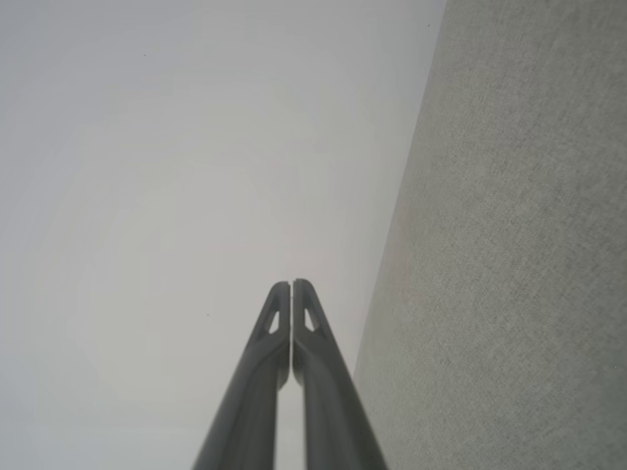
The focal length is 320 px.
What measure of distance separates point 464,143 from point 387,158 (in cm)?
30.6

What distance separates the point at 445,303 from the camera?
0.853ft

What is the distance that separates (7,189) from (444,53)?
640 mm

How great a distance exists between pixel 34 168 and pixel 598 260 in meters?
0.652

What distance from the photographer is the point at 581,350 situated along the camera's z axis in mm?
149

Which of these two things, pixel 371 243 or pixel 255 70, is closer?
pixel 255 70

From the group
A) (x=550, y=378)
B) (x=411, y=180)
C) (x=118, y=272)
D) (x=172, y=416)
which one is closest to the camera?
(x=550, y=378)

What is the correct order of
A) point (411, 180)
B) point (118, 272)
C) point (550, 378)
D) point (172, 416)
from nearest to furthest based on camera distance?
1. point (550, 378)
2. point (411, 180)
3. point (118, 272)
4. point (172, 416)

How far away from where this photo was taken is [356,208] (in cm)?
57.5

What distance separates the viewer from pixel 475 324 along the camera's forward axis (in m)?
0.221

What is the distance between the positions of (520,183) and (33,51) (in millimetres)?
588

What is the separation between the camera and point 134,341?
0.635 metres

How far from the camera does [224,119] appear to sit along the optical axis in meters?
0.482

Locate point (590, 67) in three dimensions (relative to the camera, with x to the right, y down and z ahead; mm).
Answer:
(122, -74, 146)

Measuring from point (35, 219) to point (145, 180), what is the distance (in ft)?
0.680

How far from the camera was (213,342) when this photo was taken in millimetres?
666

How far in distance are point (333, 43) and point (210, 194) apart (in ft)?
0.972

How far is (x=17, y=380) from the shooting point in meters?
0.636

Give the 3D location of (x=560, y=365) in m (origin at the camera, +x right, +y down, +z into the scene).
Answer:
(0.117, 0.062, 0.159)

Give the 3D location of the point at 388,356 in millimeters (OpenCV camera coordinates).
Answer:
(88, 142, 387)

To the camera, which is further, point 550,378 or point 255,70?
point 255,70

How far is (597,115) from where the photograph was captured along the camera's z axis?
14.3cm

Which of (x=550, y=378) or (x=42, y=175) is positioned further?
(x=42, y=175)
